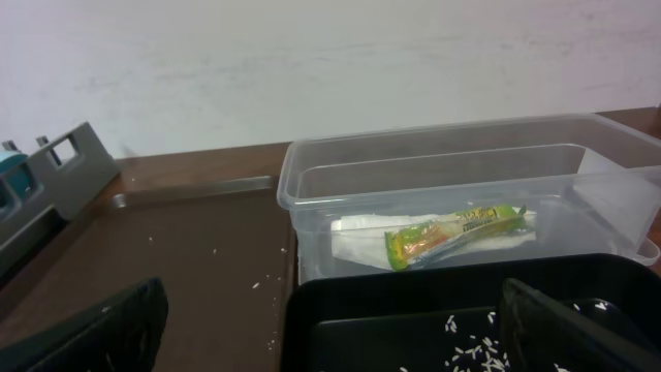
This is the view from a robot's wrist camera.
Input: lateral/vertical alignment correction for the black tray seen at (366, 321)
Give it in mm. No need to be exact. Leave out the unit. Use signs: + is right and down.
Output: 31, 150
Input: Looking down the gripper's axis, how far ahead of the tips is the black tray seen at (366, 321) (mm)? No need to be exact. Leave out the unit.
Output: 136
